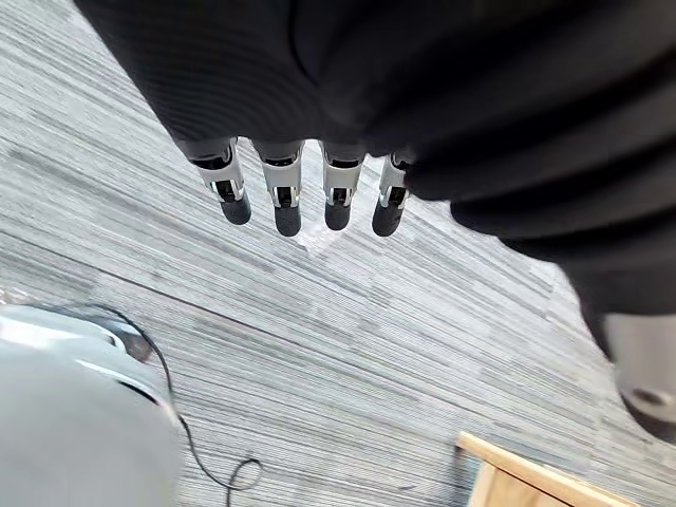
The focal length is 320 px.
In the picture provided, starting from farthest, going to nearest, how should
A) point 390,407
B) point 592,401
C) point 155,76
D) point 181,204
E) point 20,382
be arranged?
point 592,401 → point 390,407 → point 181,204 → point 20,382 → point 155,76

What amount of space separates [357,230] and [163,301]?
0.389 metres

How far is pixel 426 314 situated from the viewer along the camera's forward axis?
75.8 centimetres

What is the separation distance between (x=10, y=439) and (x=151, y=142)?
523mm

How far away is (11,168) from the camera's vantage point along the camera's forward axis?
17.94 inches

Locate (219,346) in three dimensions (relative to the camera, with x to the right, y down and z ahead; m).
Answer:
(-0.228, 0.148, 0.570)

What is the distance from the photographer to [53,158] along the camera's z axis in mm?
476

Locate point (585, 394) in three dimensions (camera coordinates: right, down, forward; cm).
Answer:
(74.2, 40.4, 99.2)

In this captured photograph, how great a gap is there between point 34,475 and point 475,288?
0.833 meters

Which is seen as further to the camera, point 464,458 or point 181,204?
point 464,458

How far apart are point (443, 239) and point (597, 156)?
76.4cm

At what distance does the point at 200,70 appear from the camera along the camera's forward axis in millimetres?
61

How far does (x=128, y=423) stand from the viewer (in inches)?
6.64

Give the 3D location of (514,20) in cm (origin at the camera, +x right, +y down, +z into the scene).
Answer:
(2.0, -3.0, 3.9)

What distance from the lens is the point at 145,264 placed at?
0.522m

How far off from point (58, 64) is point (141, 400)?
22.77 inches

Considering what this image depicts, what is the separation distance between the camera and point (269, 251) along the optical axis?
611 millimetres

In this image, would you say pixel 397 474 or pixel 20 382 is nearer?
pixel 20 382

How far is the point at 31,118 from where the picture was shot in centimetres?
46.6

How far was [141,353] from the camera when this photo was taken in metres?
0.503

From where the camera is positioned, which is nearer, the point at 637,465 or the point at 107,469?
the point at 107,469

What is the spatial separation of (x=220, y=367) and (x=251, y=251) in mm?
213

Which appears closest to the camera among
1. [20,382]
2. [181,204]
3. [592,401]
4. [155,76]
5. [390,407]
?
[155,76]
